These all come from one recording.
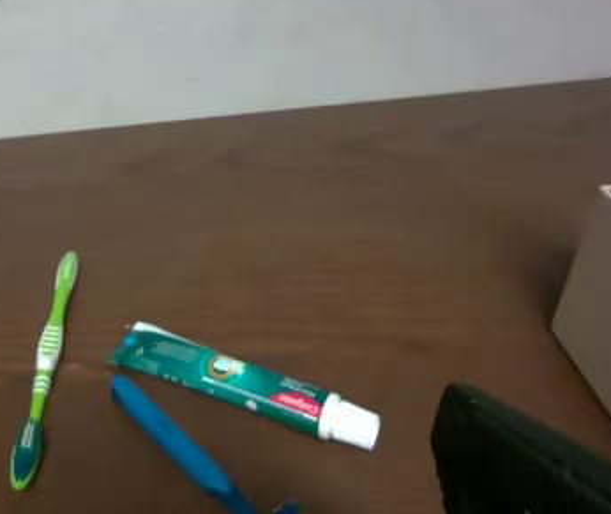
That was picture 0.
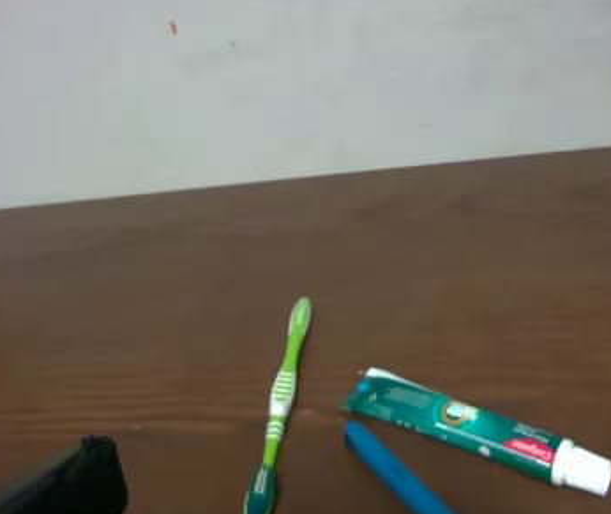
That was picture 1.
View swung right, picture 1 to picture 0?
yes

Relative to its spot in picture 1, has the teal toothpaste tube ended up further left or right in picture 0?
left

